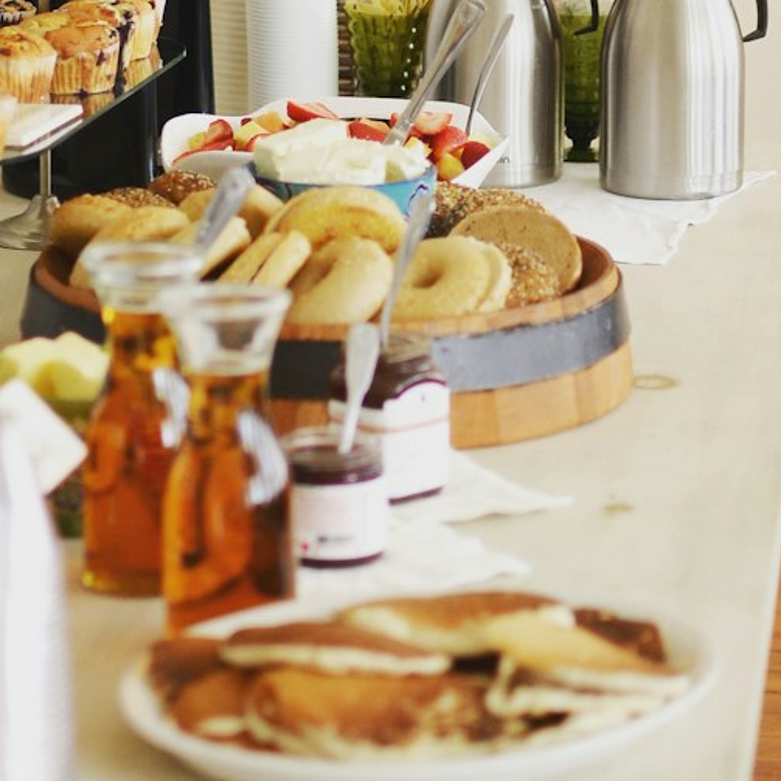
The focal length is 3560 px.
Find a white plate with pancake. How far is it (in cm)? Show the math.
Location: (415, 763)
Opposite edges: (152, 744), (711, 680)
Apparent size = sqrt((711 - 152)^2 + (744 - 680)^2) = 563 px
Actual size ≈ 28.2 cm
Depth = focal length * actual size / apparent size = 3560 * 28.2 / 563 = 178.3 cm
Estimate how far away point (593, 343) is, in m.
2.41
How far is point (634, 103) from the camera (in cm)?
308.1
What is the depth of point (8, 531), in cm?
172.6
